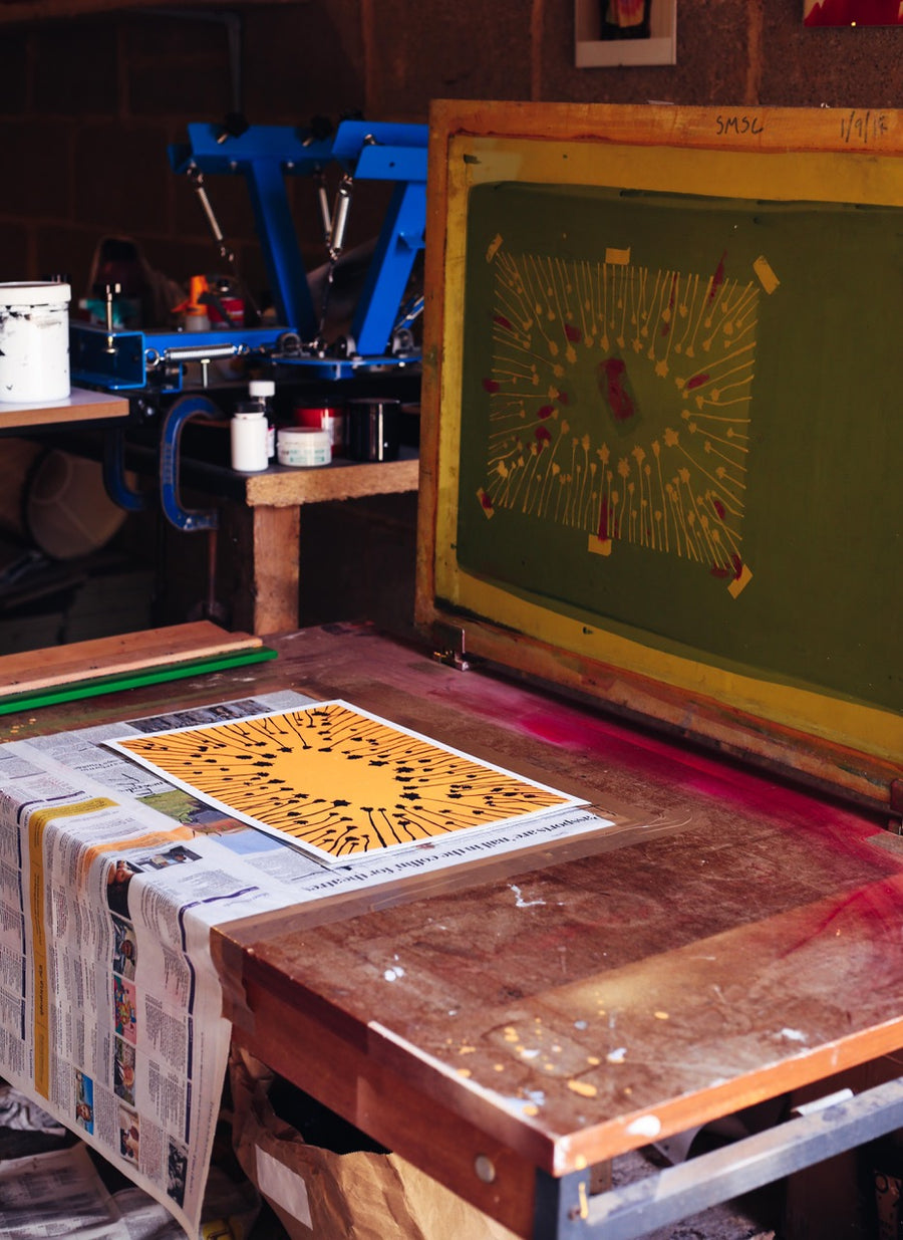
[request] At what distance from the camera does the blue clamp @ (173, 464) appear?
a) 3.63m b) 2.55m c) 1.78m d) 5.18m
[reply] a) 3.63m
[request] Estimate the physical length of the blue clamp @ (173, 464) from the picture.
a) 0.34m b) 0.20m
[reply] b) 0.20m
